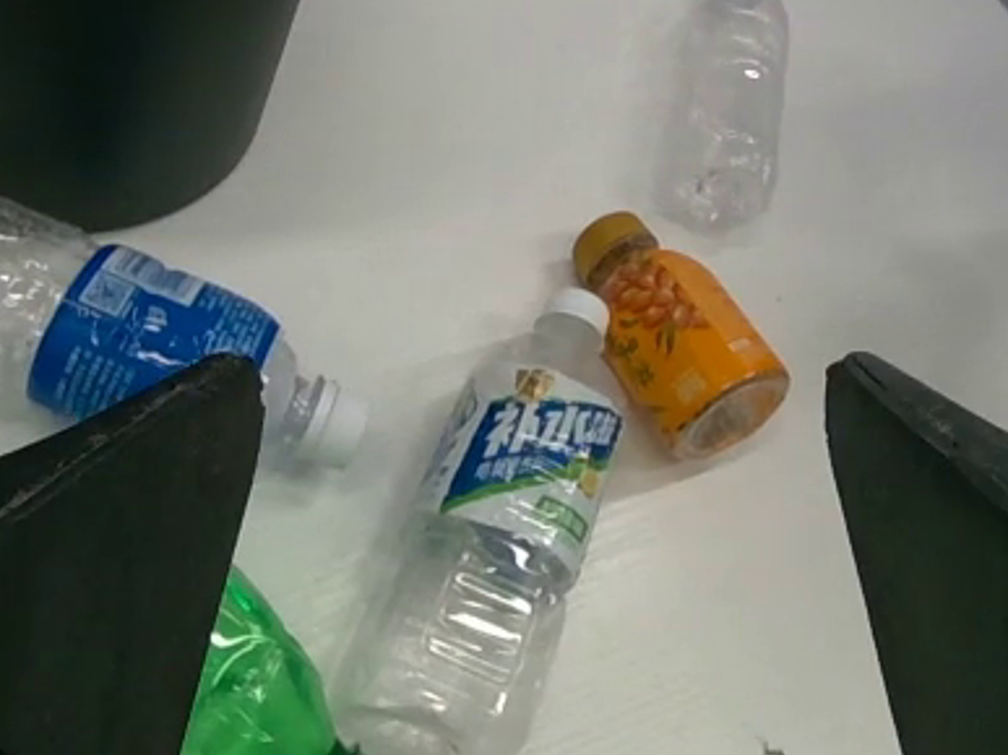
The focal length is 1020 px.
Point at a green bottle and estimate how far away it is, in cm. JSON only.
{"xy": [259, 740], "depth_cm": 31.3}
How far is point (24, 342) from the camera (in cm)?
34.2
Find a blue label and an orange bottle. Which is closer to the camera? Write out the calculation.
Blue label: at (134, 324), depth ~ 34.5 cm
Orange bottle: at (683, 344), depth ~ 44.2 cm
Depths: 34.5 < 44.2
Answer: blue label
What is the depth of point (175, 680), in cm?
11.6
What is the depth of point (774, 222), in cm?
59.6
